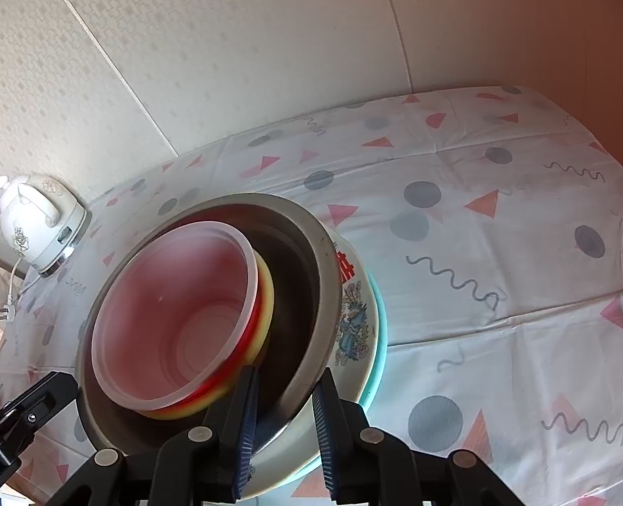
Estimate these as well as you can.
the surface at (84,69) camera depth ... 31.7 cm
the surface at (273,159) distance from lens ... 34.9 cm
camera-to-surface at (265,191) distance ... 31.1 cm
